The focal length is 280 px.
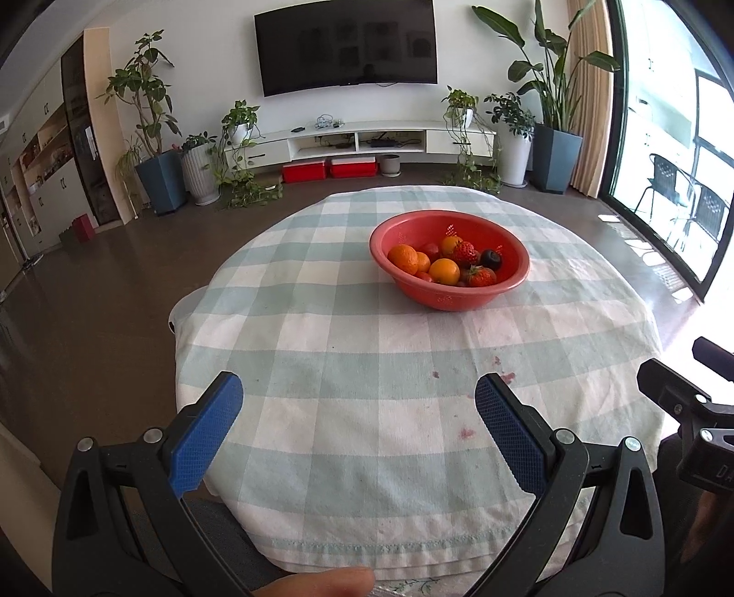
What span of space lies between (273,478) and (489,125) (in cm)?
298.8

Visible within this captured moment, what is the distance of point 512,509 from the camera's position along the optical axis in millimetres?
153

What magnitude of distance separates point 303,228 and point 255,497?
45.4 centimetres

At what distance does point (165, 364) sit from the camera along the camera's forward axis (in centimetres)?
101.6

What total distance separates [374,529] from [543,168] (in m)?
2.890

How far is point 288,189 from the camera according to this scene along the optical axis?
93.70 inches

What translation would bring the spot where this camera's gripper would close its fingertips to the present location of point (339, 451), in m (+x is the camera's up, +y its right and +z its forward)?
(-0.098, -0.016, 0.085)

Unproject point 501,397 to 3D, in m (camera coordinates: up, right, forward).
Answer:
(-0.037, 0.051, 0.087)

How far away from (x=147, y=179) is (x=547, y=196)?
12.498ft

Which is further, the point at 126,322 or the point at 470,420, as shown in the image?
the point at 126,322

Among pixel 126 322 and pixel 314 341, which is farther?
pixel 126 322

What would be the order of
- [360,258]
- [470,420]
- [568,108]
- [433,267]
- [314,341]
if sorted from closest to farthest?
1. [470,420]
2. [314,341]
3. [433,267]
4. [360,258]
5. [568,108]

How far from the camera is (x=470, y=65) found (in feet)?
5.965

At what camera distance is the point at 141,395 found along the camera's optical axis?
0.893 m

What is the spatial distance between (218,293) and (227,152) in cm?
243.9

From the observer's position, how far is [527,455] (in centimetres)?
6.4

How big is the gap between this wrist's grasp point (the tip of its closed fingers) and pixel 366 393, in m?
0.141

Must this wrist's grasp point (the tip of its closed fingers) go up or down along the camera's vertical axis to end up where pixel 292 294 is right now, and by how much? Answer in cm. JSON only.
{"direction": "up", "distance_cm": 3.6}

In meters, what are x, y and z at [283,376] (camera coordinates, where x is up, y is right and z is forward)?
(-0.084, -0.077, 0.279)

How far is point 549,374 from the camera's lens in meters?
0.249

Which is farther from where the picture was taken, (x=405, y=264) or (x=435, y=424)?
(x=405, y=264)

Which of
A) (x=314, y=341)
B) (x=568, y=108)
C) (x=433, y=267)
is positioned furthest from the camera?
(x=568, y=108)

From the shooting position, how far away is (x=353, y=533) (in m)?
0.157

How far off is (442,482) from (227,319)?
31.2 cm

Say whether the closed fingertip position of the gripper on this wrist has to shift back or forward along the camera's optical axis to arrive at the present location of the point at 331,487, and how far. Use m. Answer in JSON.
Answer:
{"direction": "forward", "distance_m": 0.059}

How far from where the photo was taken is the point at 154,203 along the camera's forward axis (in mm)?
2285

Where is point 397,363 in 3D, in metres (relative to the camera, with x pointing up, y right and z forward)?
(-0.070, 0.040, 0.283)
